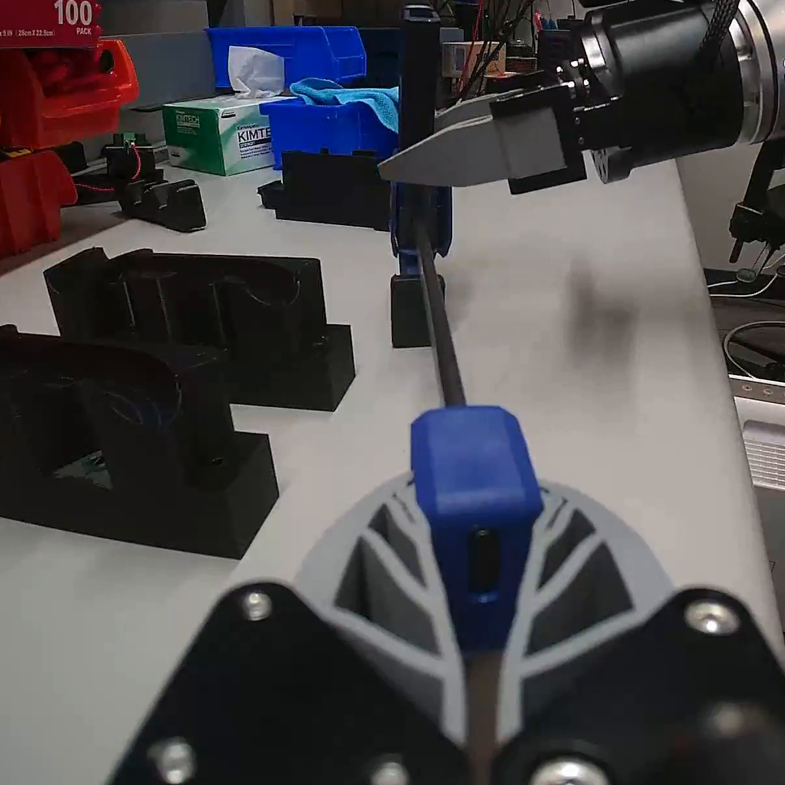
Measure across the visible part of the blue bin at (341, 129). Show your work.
Physical size ~ 12.7 cm
Opposite edges: (270, 132), (382, 124)
Size in pixels = sqrt((382 - 270)**2 + (132 - 124)**2) = 112 px
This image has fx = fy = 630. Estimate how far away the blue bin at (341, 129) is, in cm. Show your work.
Distance = focal length * physical size / size in pixels = 630 * 12.7 / 112 = 71.4 cm
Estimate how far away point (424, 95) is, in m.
0.291
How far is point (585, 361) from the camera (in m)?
0.313
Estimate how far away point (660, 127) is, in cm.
27.8
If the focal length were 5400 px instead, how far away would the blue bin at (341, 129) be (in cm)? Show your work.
Distance = focal length * physical size / size in pixels = 5400 * 12.7 / 112 = 612.3 cm
